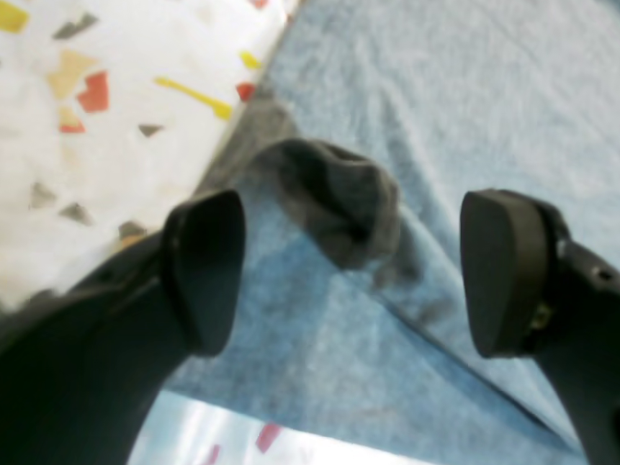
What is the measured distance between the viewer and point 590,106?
0.264 meters

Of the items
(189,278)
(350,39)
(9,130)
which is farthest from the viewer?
(350,39)

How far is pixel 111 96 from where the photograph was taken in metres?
0.149

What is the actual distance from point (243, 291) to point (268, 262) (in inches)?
0.58

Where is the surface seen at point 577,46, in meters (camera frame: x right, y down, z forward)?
(0.196, -0.137, 0.266)

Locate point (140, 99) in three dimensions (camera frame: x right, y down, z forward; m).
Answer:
(-0.061, -0.049, 0.153)

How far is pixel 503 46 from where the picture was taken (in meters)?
0.232

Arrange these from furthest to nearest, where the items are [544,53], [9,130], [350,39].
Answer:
[544,53] > [350,39] > [9,130]

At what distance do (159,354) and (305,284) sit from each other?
86 mm

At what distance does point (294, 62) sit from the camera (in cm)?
17.5

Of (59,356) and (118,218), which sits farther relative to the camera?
(118,218)

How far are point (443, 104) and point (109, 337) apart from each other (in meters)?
0.194

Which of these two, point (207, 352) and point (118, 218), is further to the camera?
point (118, 218)

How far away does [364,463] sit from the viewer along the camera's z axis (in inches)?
6.54

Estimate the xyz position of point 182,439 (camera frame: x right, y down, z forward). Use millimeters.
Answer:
(-44, 72, 141)

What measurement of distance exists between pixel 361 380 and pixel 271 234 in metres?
0.074

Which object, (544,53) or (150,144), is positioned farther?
(544,53)

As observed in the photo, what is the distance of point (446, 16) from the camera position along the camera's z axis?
0.706 feet

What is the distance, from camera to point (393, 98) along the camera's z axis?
0.631ft

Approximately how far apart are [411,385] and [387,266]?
57 millimetres

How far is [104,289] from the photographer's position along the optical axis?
0.233ft

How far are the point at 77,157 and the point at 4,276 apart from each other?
1.70 inches

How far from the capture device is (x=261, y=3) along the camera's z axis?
6.86 inches
